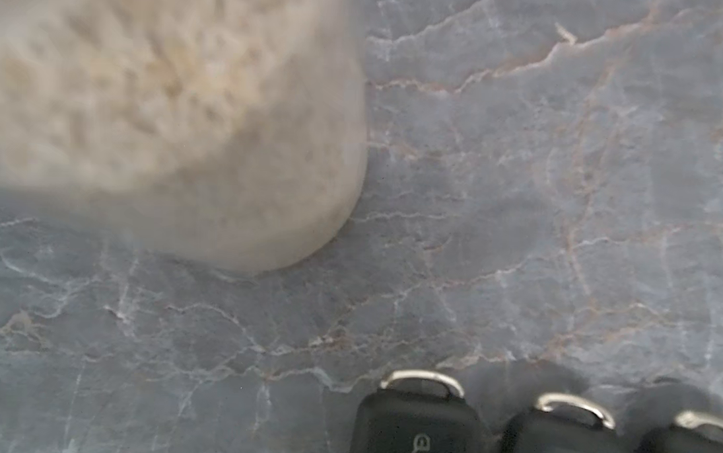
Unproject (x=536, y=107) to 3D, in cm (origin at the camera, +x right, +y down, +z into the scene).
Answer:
(5.3, -3.3, 13.3)

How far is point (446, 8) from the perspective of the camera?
13.9 cm

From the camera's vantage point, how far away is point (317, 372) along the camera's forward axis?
0.400ft

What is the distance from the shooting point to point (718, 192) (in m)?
0.13

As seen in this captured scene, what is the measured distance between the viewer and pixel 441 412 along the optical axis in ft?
0.34

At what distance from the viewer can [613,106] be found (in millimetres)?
133

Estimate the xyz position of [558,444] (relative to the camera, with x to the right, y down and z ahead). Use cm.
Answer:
(4.9, 5.0, 10.3)

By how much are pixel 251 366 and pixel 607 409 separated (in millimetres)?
101

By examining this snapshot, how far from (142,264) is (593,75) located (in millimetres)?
142

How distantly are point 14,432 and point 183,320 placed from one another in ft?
0.17

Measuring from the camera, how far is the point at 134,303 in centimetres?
12.7

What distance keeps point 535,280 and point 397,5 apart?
0.09 m

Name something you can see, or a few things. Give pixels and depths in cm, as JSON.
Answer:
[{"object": "table", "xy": [644, 143], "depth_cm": 13.1}]

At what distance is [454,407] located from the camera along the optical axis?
107 millimetres

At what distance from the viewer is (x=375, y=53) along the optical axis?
0.450 ft
